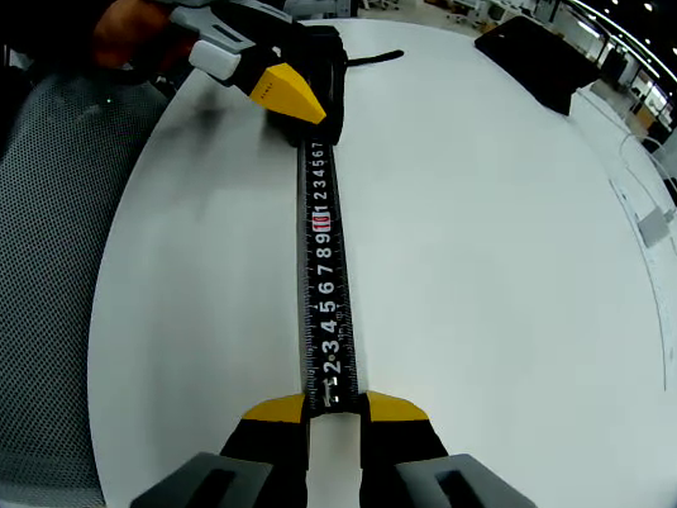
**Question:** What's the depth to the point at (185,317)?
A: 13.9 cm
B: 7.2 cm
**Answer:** A

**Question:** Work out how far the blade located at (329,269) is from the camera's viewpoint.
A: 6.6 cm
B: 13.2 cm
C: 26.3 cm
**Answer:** B

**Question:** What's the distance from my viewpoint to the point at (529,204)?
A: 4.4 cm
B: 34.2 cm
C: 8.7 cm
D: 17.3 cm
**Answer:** D

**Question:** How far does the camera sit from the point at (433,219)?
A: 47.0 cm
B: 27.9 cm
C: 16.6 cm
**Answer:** C

